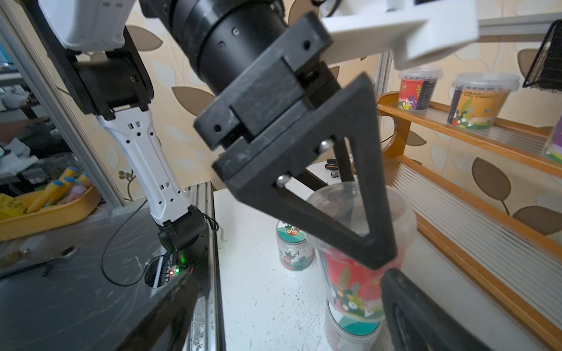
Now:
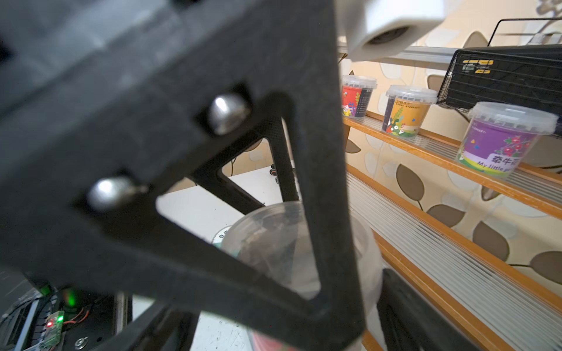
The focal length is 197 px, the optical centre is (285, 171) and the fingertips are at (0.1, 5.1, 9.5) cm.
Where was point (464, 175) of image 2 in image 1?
[549, 171]
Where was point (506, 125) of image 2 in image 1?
out of view
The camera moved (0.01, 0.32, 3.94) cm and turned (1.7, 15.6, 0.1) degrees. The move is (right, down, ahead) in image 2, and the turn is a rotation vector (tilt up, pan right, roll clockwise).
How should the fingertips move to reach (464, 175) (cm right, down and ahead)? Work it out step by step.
Same point in image 1: (549, 171)
Lens distortion: small
Corrected for the turn = (549, 171) rotated by (-1.7, -15.6, -0.1) degrees = (437, 176)
Shift in x = 437 - 464 = -27 px
Pixels from centre = 437 - 285 = 152 px
Depth = (focal length × move right - pixels from centre × move ahead) / shift = (197 × 0.01 - 152 × 3.94) / (-27) = (1.97 - 598.88) / (-27) = -596.91 / (-27) = 22.1 cm
Right of the camera = (x - centre x) × depth / focal length = (464 - 285) × 22.1 / 197 = 20.1 cm
Down from the camera = (y - centre y) × depth / focal length = (175 - 171) × 22.1 / 197 = 0.4 cm
Offset = (right, down, depth) - fingertips = (20.1, 0.4, 22.1) - (0.1, 5.1, 9.5) = (20.0, -4.7, 12.6) cm
Between the fingers? no
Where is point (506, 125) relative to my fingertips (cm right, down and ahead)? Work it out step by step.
Same point in image 1: out of view, so can't triangulate
Estimated depth ≈ 20.3 cm
Right of the camera ≈ 22.9 cm
Down from the camera ≈ -4.4 cm
Offset = (right, down, depth) - fingertips = (22.9, -4.4, 20.3) - (0.1, 5.1, 9.5) = (22.8, -9.5, 10.8) cm
Between the fingers? no
